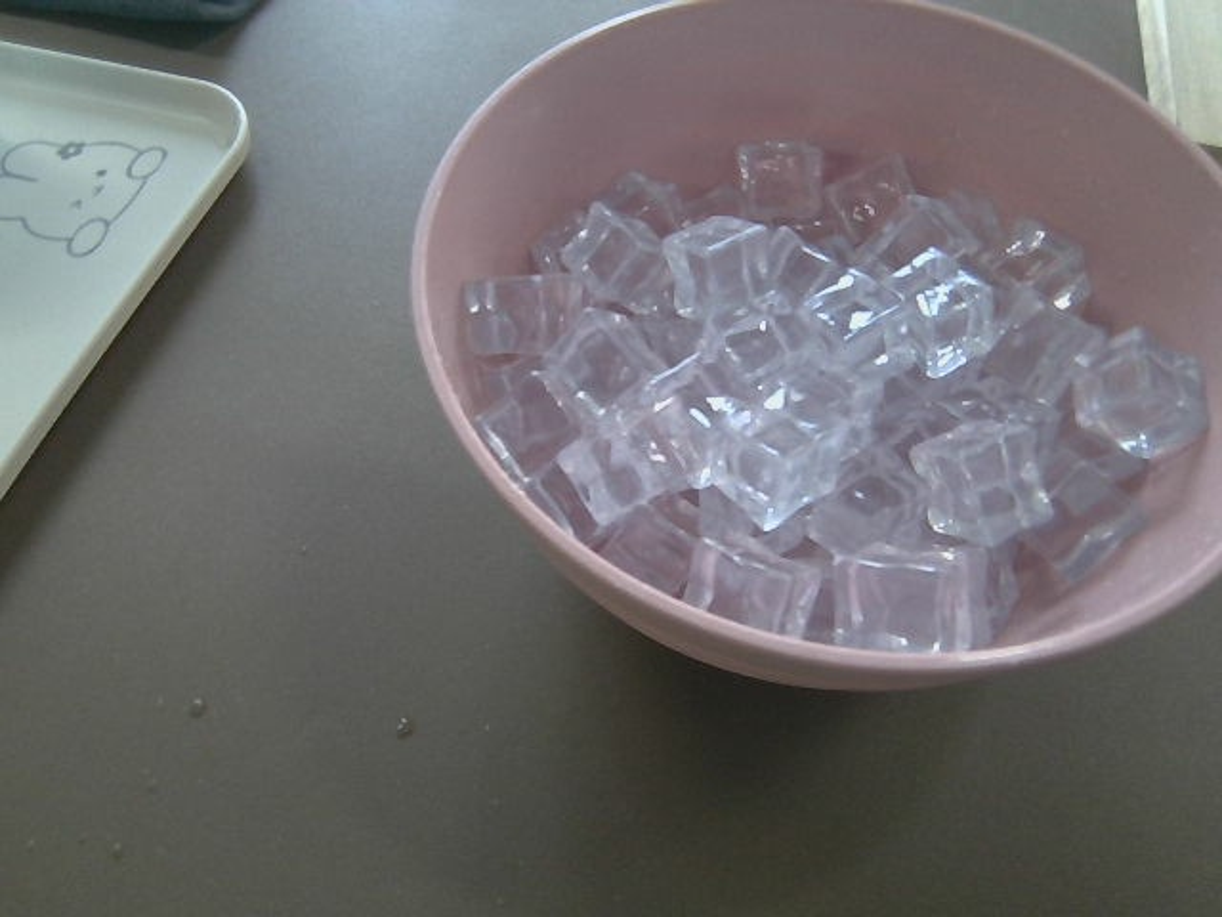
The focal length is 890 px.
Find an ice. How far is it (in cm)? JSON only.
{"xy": [1138, 396], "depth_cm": 23.0}
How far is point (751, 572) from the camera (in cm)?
21.0
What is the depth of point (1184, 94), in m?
0.381
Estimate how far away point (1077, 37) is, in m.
0.399
